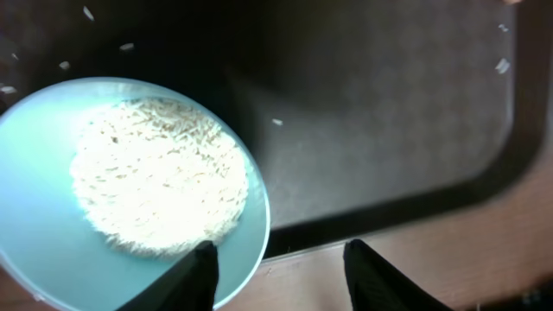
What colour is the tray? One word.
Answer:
Black
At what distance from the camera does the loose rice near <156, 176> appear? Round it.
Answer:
approximately 0.16 m
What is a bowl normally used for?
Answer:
Holding food
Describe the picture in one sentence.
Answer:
A light blue bowl holding small white grains sits by a dark tray with a few scattered grains on it, with two black gripper fingertips at the bottom edge.
